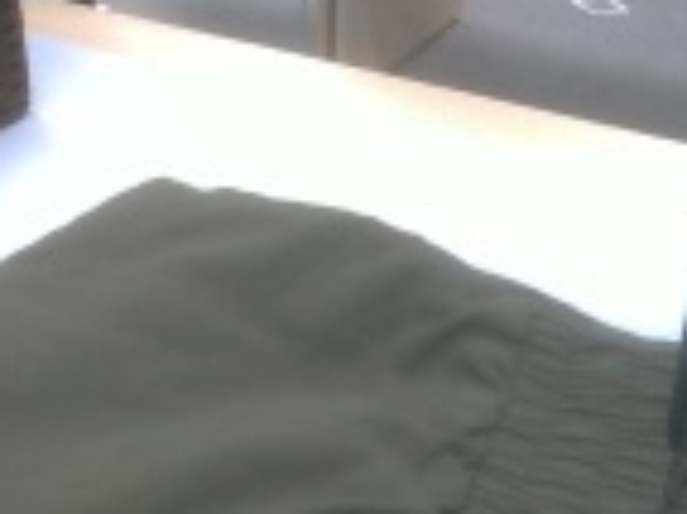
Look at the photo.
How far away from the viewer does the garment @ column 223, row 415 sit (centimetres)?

approx. 34.1 cm

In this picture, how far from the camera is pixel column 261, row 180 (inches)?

approx. 19.2 in

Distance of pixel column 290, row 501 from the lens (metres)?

approx. 0.301 m

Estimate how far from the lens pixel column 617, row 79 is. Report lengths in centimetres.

approx. 224.8 cm

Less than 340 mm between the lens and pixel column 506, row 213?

no

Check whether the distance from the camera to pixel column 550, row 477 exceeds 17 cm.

yes

